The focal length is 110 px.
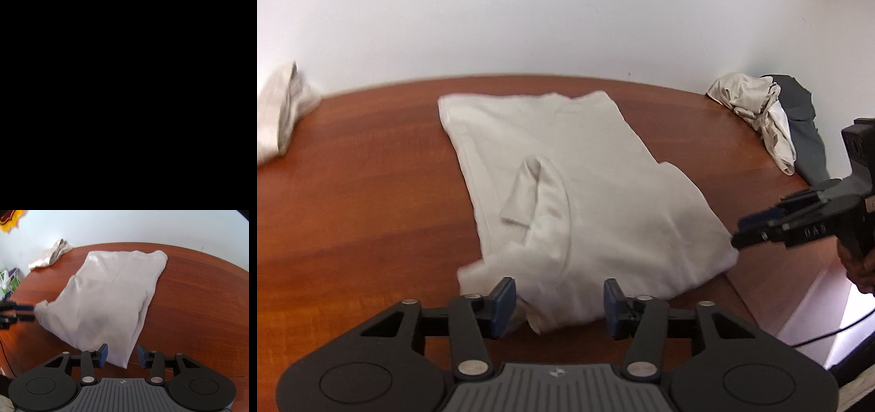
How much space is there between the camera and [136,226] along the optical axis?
382 millimetres

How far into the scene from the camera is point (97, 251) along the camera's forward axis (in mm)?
407

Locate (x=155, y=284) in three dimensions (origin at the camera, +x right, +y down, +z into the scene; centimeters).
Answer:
(8.4, -8.7, 28.0)

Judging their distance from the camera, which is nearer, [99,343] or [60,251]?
[99,343]

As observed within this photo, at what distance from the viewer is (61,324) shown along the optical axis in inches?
8.94

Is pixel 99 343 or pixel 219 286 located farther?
pixel 219 286

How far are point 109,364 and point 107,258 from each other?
1.170ft

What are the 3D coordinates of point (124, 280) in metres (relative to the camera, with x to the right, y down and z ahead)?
(0.004, -0.106, 0.307)

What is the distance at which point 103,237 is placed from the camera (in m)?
0.473

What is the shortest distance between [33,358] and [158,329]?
31.7 centimetres

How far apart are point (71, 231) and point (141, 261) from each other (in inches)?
18.76

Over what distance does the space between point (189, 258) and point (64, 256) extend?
62.6 centimetres

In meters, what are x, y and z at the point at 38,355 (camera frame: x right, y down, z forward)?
(-0.216, 0.093, 0.233)

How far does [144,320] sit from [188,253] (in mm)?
367

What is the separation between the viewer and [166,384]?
0.177 feet

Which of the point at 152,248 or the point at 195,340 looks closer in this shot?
the point at 195,340

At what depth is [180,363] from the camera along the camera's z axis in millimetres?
74

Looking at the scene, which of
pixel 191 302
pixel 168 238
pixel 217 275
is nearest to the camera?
pixel 191 302

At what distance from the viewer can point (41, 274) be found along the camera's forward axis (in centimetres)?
47.5

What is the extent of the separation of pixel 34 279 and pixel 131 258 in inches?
20.61

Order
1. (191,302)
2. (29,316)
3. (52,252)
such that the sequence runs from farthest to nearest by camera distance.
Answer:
(52,252), (191,302), (29,316)

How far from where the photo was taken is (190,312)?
23.0 cm

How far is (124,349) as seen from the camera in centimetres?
19.6
